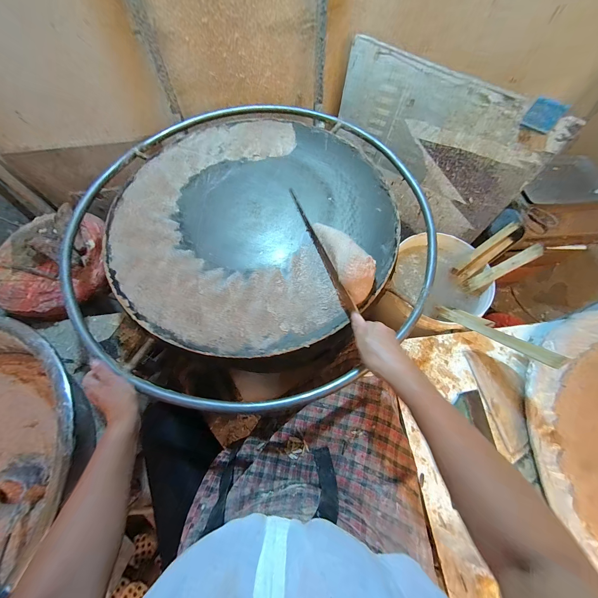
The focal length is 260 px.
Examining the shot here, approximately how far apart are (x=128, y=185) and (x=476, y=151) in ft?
2.998

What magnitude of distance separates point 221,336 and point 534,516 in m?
0.441

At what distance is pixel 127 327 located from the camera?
67.6 centimetres

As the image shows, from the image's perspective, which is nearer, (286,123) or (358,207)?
(358,207)

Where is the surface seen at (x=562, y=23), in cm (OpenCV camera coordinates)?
(83.7, -87.7, 81.9)

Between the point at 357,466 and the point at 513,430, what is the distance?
0.376 meters

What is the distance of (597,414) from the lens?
578 millimetres

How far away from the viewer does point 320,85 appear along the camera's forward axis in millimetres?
756

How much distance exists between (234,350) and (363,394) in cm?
26.9

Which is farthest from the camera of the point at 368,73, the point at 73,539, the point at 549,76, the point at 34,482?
the point at 549,76

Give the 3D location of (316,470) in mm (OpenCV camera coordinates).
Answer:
(33, 318, 477)

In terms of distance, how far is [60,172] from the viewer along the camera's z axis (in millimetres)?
930

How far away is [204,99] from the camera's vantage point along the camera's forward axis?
0.811 meters

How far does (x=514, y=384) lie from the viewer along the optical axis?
59.4 centimetres

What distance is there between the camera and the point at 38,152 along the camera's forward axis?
869 mm

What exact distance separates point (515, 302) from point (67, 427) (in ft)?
6.082

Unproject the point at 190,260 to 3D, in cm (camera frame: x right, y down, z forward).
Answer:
(-22.2, -8.0, 52.6)

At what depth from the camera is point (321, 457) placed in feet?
1.591

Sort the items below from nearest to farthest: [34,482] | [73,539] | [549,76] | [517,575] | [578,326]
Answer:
[517,575] < [73,539] < [34,482] < [578,326] < [549,76]

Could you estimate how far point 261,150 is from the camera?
0.656 m

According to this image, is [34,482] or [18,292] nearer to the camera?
[34,482]

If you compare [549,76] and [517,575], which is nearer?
[517,575]

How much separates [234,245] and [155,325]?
0.215 metres
